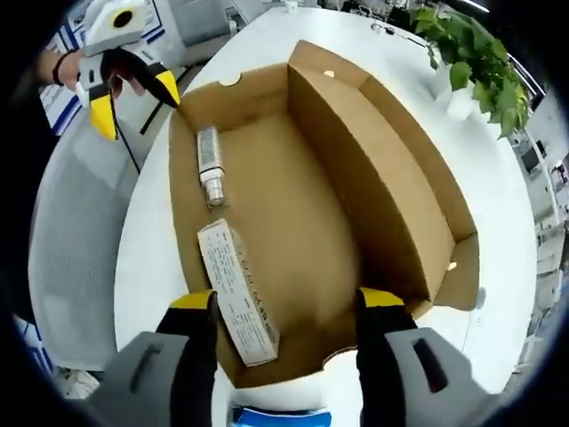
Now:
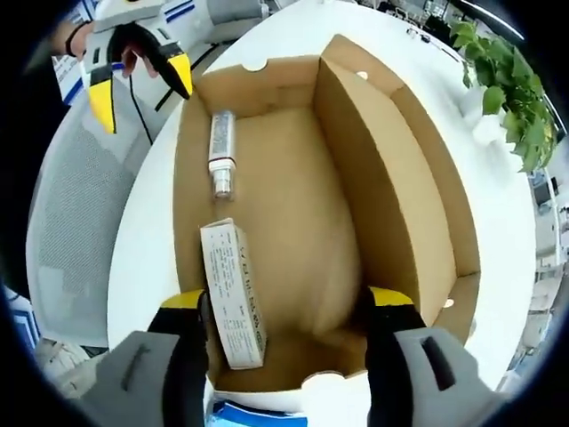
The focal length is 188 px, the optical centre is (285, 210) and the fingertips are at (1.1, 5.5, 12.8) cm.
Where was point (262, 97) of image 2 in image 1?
[241, 108]
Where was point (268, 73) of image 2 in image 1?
[243, 85]
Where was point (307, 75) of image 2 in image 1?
[278, 82]
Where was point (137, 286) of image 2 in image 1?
[144, 297]
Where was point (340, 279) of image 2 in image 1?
[341, 265]
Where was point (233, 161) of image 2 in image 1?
[222, 170]
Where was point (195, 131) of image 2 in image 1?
[183, 146]
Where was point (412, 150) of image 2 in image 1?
[389, 137]
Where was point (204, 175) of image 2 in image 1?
[197, 186]
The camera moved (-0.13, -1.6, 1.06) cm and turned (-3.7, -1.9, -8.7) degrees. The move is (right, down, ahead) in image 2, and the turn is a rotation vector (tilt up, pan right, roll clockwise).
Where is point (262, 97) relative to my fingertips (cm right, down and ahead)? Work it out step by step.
In image 1: (241, 108)
Lens distortion: too large to triangulate
Estimated depth ≈ 20.2 cm
Right of the camera ≈ -2.8 cm
Down from the camera ≈ -14.1 cm
From the fingertips = (right, down, depth) - fingertips = (-2.8, -14.1, 20.2) - (1.1, 5.5, 12.8) = (-3.9, -19.6, 7.4) cm
Between the fingers? no
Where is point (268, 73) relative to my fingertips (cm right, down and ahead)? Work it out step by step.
In image 1: (243, 85)
Lens distortion: too large to triangulate
Estimated depth ≈ 16.9 cm
Right of the camera ≈ -1.8 cm
Down from the camera ≈ -15.4 cm
From the fingertips = (right, down, depth) - fingertips = (-1.8, -15.4, 16.9) - (1.1, 5.5, 12.8) = (-2.9, -20.9, 4.1) cm
Between the fingers? no
